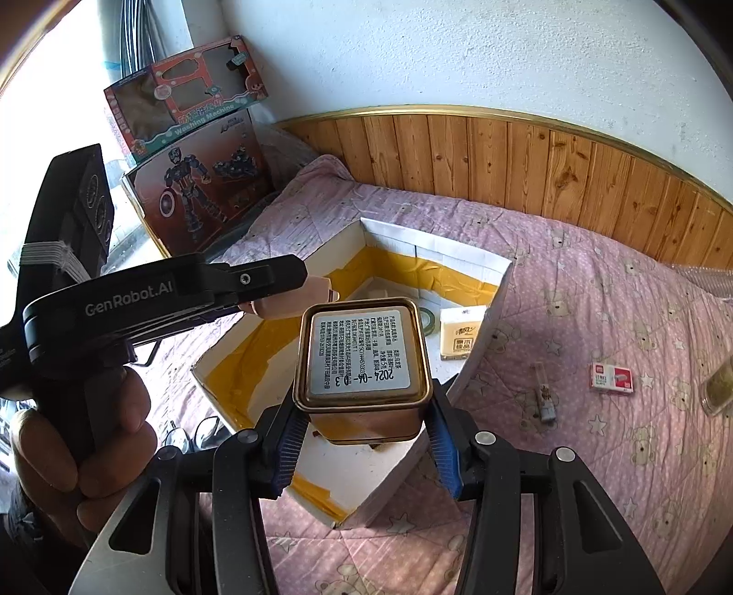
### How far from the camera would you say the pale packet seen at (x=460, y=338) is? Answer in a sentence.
Relative to the camera, the pale packet seen at (x=460, y=338) sits at a depth of 312 mm.

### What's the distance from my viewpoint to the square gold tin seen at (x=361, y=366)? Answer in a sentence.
From the lens, the square gold tin seen at (x=361, y=366) is about 95 mm away.

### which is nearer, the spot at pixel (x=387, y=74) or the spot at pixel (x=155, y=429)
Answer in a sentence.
Depth-wise, of the spot at pixel (x=387, y=74) and the spot at pixel (x=155, y=429), the nearer is the spot at pixel (x=155, y=429).

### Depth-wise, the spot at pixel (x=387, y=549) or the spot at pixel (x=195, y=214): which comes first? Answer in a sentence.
Looking at the spot at pixel (x=387, y=549) and the spot at pixel (x=195, y=214), the camera sits closer to the spot at pixel (x=387, y=549).

